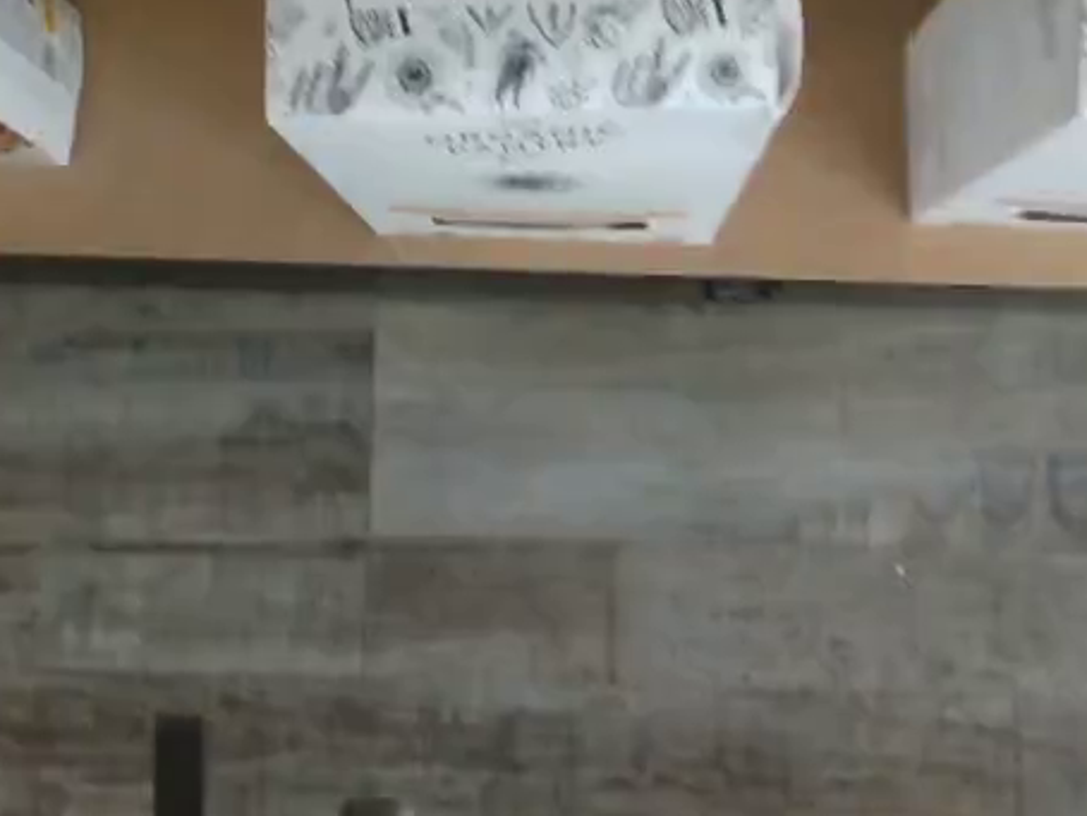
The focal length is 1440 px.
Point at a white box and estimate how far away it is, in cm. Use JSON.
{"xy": [535, 49], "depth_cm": 32.9}
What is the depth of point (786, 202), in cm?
50.7
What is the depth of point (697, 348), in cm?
57.4
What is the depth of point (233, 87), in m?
0.523
